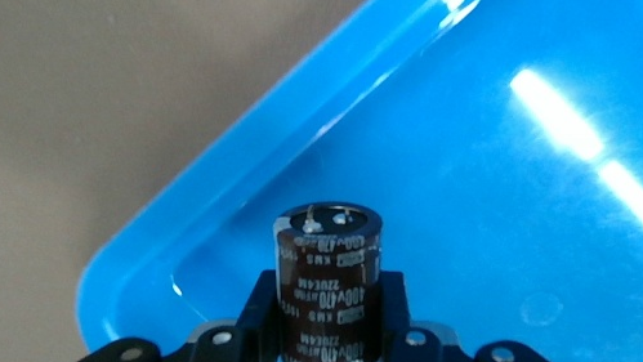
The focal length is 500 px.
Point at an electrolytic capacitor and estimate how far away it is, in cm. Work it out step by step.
Location: (326, 293)
Endpoints: (278, 299), (379, 299)
Size in the image = 379 - 278 = 101 px
True size ≈ 2.7 cm
Distance from the camera = focal length * true size / size in the image = 500 * 2.7 / 101 = 13.4 cm
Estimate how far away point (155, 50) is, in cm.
18.5
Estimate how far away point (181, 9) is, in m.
0.181
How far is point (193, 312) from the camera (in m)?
0.204
